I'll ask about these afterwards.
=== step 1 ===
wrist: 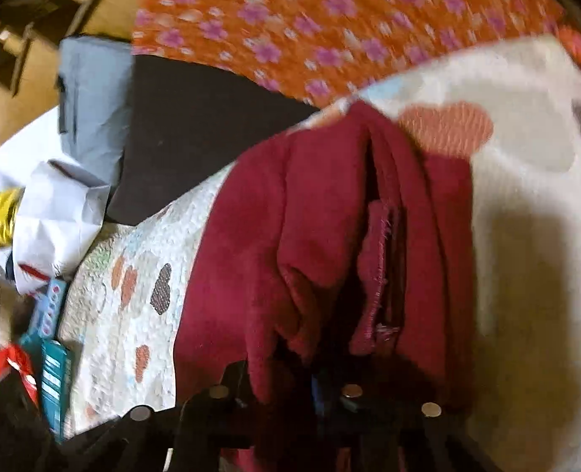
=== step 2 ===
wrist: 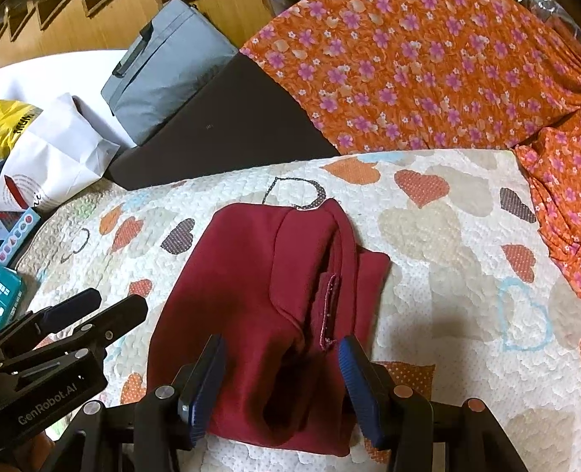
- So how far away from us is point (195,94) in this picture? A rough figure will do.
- It's about 49 cm away.
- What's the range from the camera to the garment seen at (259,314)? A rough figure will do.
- 19 cm from the camera.
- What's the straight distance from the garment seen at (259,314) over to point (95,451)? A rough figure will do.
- They're about 16 cm apart.
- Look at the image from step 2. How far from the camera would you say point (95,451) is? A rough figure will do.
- Approximately 3 cm.
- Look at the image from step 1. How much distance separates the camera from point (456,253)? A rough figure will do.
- About 13 cm.
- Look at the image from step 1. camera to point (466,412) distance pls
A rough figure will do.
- Maybe 9 cm.
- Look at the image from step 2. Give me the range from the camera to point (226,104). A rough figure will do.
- Close to 48 cm.
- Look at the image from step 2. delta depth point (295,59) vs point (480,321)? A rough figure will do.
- 18 cm, approximately.
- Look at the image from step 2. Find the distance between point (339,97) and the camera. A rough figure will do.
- About 43 cm.
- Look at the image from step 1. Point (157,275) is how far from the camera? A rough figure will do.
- I'd say 34 cm.
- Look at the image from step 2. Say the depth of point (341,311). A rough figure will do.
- Approximately 19 cm.
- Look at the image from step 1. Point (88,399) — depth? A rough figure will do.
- The depth is 33 cm.
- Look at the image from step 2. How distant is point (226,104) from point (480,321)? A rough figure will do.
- Roughly 55 cm in a straight line.
